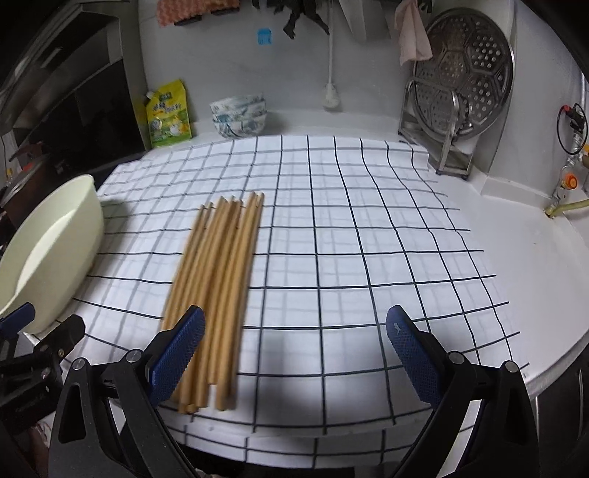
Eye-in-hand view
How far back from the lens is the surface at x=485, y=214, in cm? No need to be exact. 27 centimetres
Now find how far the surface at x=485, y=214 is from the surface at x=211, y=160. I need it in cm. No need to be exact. 48 centimetres
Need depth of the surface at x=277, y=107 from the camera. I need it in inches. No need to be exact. 18 inches
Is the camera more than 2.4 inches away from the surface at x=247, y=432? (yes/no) yes
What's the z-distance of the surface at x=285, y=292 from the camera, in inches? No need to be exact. 8 inches
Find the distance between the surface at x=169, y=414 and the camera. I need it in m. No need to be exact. 0.11 metres
